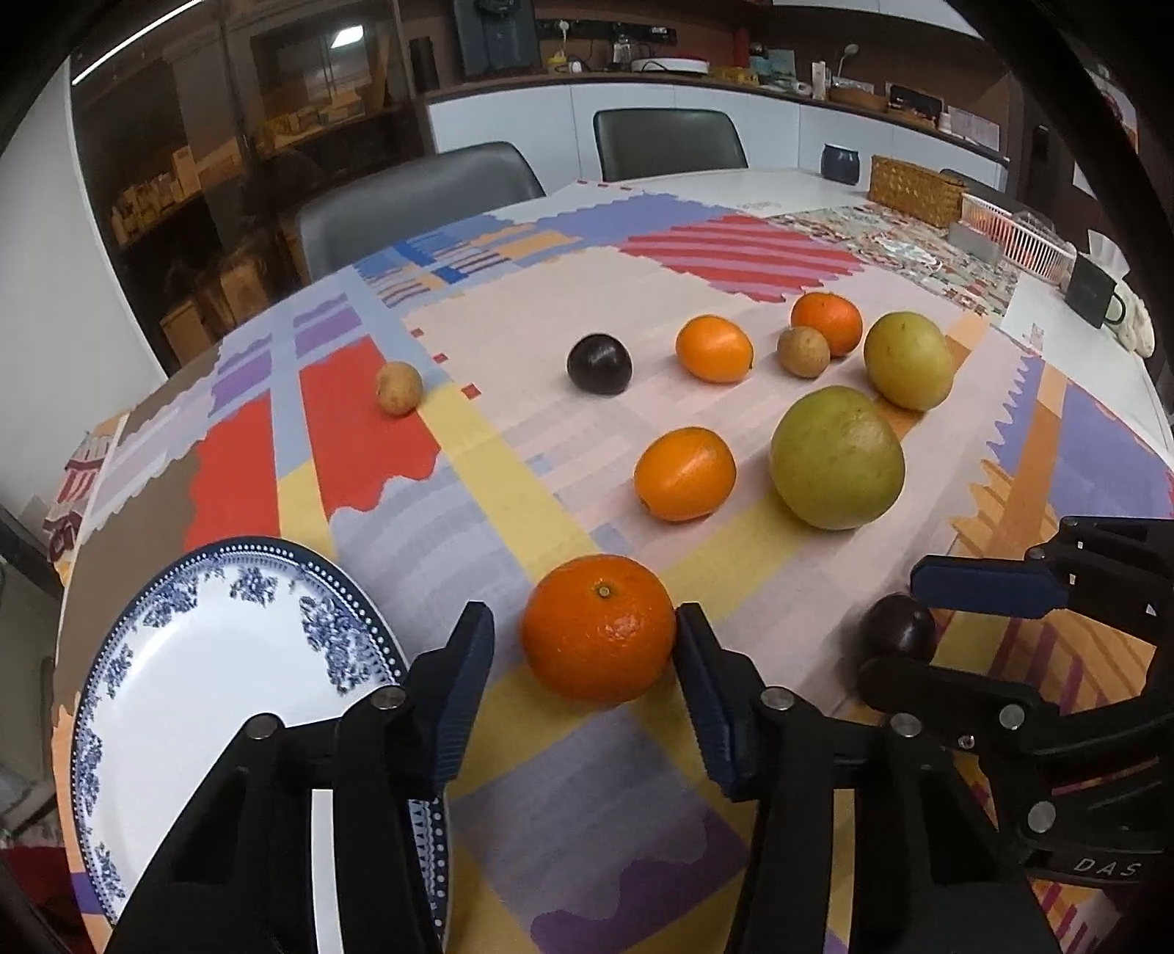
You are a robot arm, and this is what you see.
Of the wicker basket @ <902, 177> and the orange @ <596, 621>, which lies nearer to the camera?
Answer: The orange.
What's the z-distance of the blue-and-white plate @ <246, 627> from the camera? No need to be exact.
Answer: 5 inches.
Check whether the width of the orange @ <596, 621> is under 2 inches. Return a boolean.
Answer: True
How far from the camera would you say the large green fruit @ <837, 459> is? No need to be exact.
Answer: 5 inches.
